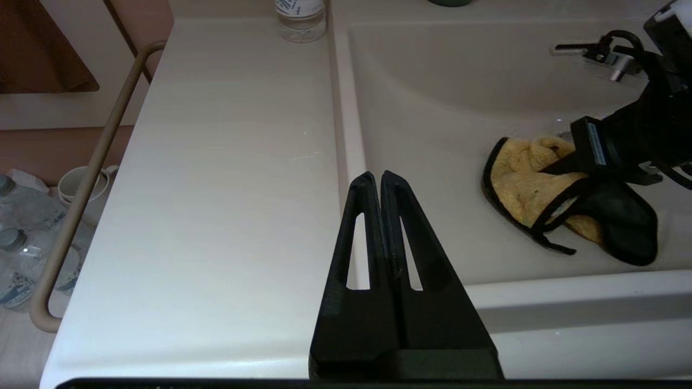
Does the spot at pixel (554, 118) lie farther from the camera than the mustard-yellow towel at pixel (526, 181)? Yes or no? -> yes
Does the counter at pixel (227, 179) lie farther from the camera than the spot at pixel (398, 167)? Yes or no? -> no
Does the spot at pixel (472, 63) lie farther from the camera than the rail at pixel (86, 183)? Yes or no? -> yes
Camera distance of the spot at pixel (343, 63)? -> 36.8 cm
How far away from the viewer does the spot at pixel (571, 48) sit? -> 45.4 cm
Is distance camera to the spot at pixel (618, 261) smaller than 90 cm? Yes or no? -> yes
